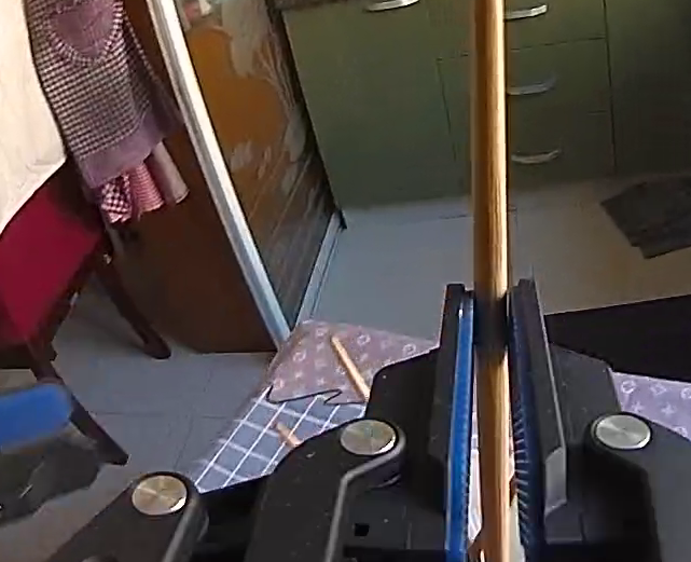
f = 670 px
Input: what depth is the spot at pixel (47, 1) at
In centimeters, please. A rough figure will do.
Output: 114
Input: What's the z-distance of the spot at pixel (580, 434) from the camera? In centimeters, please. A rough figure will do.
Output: 8
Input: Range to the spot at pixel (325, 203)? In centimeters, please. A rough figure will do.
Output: 206
